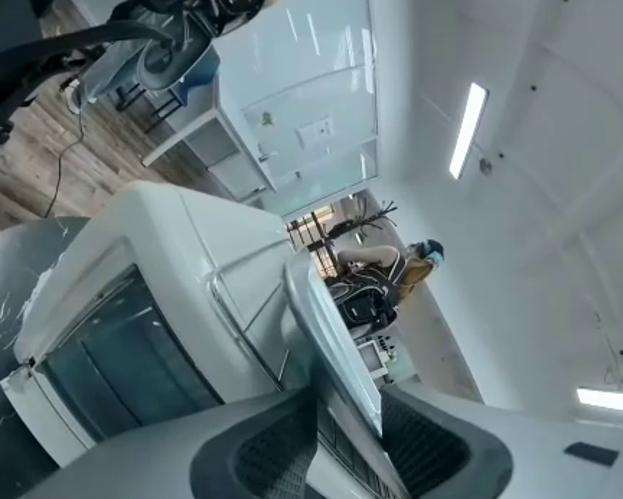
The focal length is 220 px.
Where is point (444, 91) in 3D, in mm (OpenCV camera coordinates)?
(1630, -2149, 2268)

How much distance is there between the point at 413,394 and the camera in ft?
0.218

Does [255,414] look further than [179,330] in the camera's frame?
No

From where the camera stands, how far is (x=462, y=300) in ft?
8.997

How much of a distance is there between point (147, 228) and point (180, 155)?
106.31 inches

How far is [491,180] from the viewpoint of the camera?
255.9 centimetres

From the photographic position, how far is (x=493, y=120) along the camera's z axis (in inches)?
80.68

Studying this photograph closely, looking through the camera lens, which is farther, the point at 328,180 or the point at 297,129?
the point at 328,180

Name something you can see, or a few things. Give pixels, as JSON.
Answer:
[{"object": "tray", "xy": [320, 316]}, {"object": "thin metal bar", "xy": [258, 351]}]

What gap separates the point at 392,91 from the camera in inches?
102.17

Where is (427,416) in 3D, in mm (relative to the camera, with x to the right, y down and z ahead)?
(36, 53, 51)

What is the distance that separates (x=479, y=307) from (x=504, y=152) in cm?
230.9

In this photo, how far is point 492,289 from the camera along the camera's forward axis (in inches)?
104.48

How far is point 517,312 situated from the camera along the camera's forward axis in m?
2.384

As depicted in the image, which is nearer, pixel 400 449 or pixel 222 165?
pixel 400 449

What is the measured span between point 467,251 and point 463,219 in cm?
58.7

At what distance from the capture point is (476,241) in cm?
302.4

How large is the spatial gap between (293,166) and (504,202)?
10.266ft
